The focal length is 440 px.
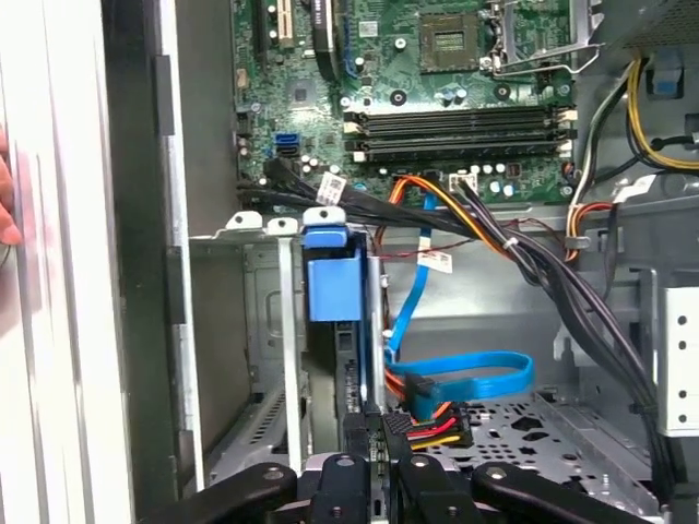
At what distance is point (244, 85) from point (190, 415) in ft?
0.79

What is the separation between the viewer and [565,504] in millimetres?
95

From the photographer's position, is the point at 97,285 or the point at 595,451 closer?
the point at 595,451

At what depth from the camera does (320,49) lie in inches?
9.94

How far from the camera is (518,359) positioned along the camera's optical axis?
197 millimetres

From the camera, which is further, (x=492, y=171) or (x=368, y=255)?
(x=492, y=171)

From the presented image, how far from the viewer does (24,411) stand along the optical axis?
36.3 cm

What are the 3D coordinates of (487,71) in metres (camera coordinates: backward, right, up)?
(-0.310, 0.101, 0.141)

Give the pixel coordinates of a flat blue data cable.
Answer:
(487, 385)

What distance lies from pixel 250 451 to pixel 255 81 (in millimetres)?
253

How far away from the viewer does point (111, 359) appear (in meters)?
0.36

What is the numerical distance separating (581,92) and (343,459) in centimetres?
32.3

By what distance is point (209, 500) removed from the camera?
0.314 feet

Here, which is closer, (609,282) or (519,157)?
(609,282)

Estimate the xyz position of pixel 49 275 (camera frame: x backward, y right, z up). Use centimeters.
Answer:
(-35.7, -24.7, -0.7)

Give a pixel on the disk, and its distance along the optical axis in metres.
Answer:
(333, 288), 0.183 metres

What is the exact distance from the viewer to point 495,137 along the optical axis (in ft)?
1.01

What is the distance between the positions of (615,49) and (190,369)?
0.32 metres

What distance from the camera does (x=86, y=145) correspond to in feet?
1.15
